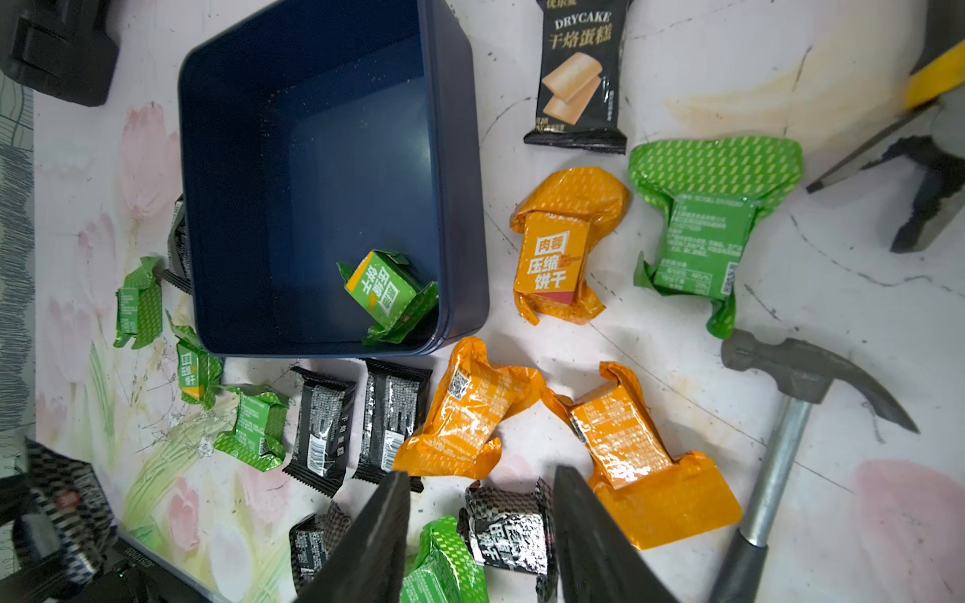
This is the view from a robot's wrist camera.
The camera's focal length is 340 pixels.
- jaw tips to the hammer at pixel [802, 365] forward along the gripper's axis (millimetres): 54
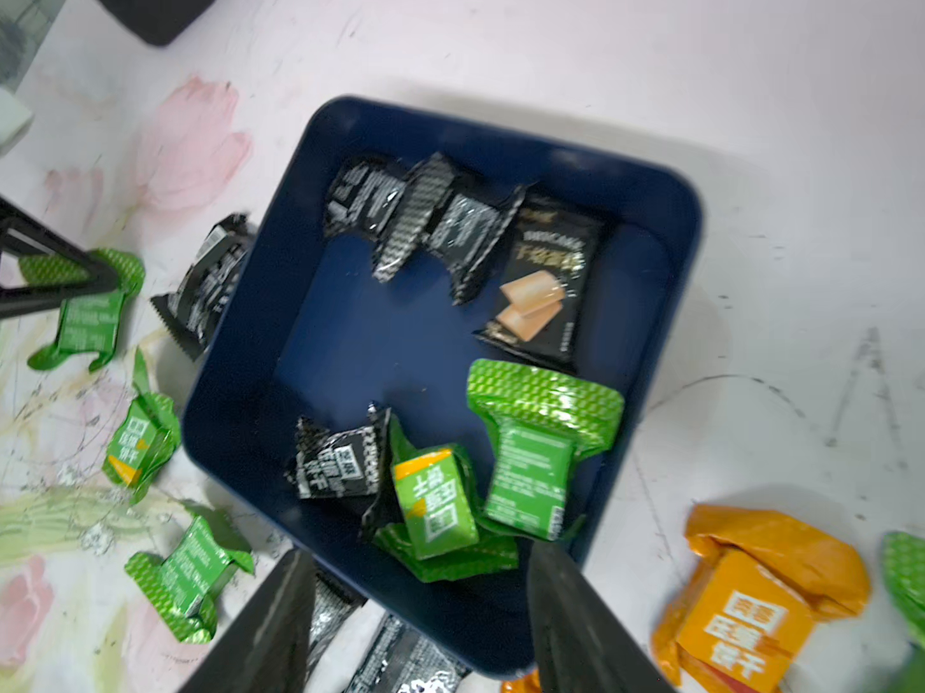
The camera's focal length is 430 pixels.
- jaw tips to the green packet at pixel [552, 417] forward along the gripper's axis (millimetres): 92
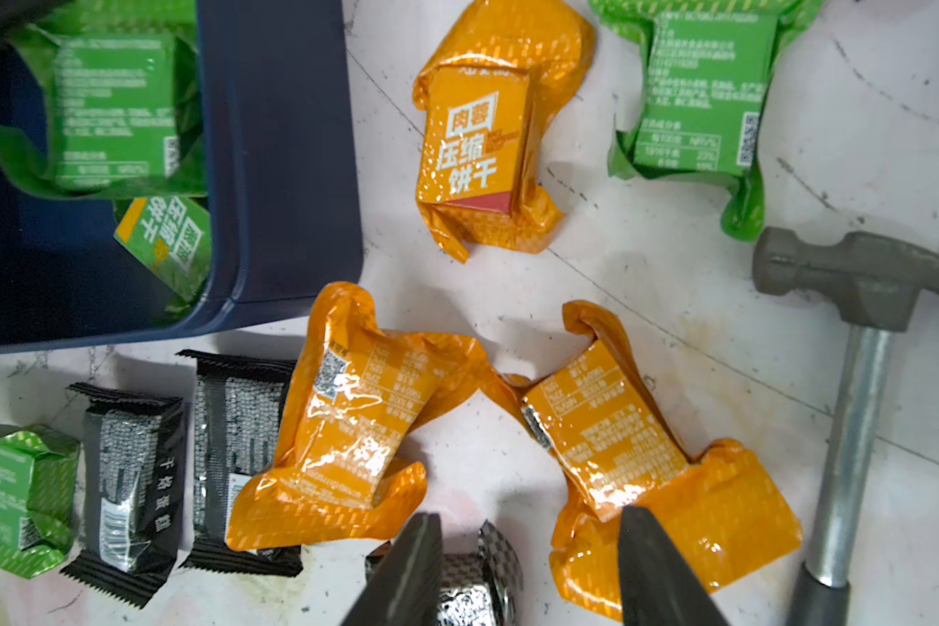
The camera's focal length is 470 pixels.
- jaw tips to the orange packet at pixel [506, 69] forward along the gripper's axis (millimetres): 97
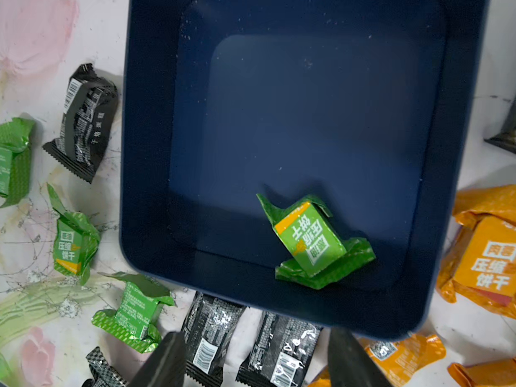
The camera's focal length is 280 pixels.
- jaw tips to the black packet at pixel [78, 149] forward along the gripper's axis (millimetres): 157
